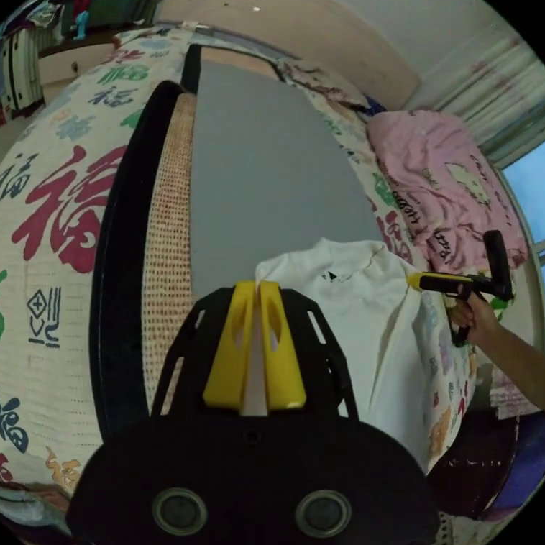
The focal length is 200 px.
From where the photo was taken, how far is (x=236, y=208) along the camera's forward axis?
14.03 inches

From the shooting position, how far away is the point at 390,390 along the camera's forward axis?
0.389m

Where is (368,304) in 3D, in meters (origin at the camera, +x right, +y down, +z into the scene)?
(0.216, 0.070, 0.422)

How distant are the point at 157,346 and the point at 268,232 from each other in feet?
0.873

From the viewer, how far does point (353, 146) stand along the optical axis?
786mm

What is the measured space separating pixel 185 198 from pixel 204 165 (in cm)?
9.5

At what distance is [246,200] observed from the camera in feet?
1.222

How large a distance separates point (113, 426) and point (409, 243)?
98.6 cm

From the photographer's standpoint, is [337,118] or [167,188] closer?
[167,188]

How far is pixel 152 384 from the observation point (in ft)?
0.675

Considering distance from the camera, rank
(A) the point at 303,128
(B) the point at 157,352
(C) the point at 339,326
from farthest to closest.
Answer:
(A) the point at 303,128, (C) the point at 339,326, (B) the point at 157,352

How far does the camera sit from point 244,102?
51.9 cm

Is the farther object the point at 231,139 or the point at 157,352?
the point at 231,139

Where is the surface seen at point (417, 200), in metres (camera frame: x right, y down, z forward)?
(0.641, -0.317, 0.729)

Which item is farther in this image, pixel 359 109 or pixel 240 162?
pixel 359 109

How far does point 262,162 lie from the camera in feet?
1.431

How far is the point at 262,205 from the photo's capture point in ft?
1.267

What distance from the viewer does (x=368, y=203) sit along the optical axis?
622 mm

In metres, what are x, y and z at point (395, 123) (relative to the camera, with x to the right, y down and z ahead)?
(0.704, -0.835, 0.834)

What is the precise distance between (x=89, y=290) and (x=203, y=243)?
0.600 ft

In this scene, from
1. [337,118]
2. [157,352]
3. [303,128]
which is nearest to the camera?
[157,352]

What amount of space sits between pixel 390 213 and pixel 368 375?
62.4 cm

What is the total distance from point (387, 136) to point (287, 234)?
3.326 ft
